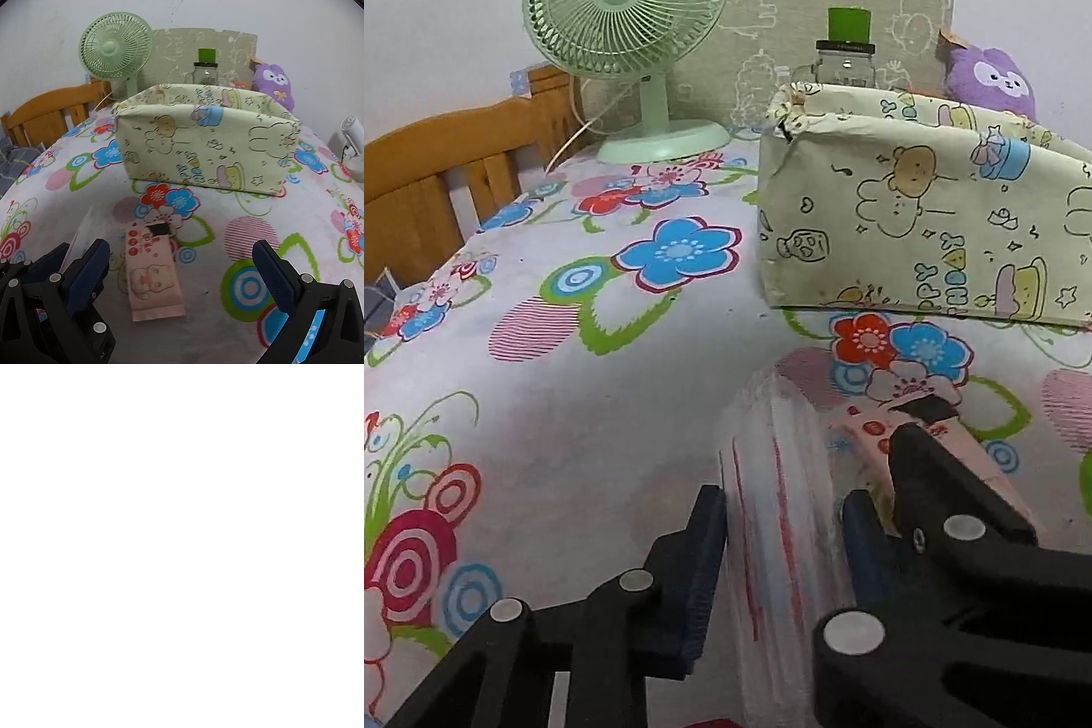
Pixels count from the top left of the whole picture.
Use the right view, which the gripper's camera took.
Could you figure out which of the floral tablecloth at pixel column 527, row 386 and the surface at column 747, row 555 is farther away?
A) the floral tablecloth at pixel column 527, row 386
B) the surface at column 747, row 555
A
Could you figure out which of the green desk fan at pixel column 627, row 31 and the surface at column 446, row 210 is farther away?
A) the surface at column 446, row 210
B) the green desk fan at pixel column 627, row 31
A
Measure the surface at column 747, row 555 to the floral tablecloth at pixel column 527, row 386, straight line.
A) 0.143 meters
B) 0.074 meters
A
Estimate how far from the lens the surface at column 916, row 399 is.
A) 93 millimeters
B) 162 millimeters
B
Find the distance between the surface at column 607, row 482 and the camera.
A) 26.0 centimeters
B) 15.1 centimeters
B
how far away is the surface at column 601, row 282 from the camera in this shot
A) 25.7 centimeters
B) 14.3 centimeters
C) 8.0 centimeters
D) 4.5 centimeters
A
